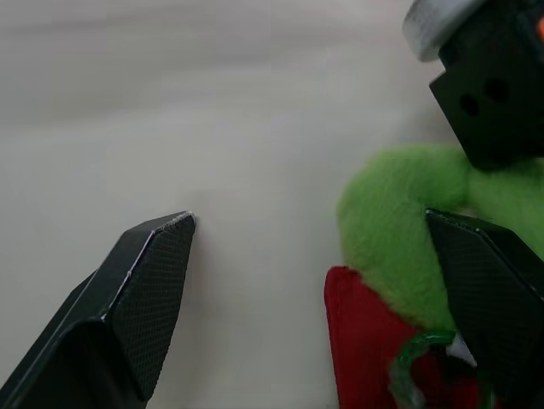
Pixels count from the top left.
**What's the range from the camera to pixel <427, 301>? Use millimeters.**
87 millimeters

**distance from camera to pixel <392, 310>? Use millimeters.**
88 millimeters

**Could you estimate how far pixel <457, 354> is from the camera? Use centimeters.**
8.0 centimeters

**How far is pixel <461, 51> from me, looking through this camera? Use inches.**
3.4 inches

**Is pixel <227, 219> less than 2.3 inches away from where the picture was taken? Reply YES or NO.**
NO

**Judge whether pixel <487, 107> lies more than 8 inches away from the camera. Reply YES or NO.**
NO

